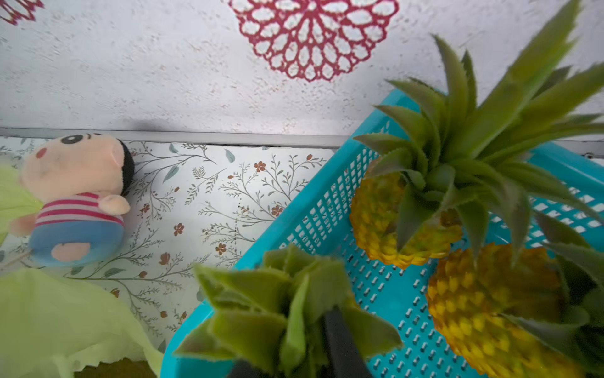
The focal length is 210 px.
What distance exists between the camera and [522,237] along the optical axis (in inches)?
3.41

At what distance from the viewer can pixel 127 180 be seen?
12.81 inches

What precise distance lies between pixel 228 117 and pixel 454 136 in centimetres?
34.3

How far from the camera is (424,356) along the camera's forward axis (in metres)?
0.224

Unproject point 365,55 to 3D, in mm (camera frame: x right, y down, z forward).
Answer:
(79, -146, 255)

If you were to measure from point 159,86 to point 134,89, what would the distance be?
0.047 meters

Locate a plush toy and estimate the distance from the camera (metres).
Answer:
[75,203], 0.260 metres

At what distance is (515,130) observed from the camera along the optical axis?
10.2cm

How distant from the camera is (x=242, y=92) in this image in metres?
0.323

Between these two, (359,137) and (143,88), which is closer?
(359,137)

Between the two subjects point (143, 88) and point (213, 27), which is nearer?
point (213, 27)

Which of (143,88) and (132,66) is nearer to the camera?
(132,66)

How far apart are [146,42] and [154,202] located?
208 millimetres

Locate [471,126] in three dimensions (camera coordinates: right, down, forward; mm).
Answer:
(85, -27, 105)

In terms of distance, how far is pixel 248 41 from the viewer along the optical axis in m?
0.255

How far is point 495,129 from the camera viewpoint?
0.096m

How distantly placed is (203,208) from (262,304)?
0.280m

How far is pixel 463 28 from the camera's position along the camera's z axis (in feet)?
0.719
